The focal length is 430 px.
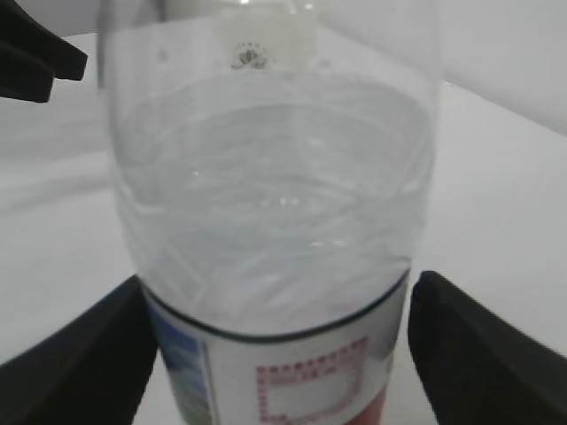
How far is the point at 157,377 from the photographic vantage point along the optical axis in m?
0.208

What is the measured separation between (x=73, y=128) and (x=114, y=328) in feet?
1.401

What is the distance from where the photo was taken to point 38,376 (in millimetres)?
69

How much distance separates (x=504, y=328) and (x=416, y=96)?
41.9 centimetres

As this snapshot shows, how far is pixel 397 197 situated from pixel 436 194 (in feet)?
0.095

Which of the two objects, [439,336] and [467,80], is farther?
[467,80]

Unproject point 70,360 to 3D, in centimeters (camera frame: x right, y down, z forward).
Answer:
(-3.6, 2.8, 7.4)

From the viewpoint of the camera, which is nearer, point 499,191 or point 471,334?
point 471,334

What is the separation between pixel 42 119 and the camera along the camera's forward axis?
48.3 cm

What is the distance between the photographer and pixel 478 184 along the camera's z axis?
329mm

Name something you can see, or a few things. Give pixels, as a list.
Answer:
- bottle (275, 221)

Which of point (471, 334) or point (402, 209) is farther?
point (402, 209)

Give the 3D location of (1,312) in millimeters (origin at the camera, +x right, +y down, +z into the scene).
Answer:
(-162, 66, 249)

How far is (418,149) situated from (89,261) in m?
0.271

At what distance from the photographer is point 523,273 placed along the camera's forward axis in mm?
252

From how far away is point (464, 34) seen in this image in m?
0.474

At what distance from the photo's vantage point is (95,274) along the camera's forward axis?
271 mm

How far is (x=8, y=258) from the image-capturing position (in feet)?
0.947
